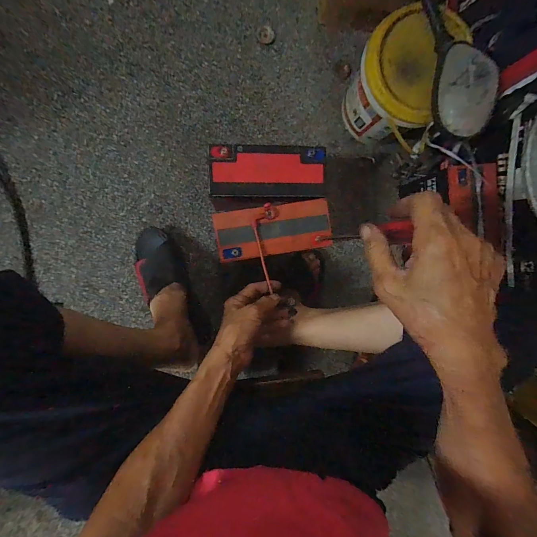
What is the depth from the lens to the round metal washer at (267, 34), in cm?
59.2
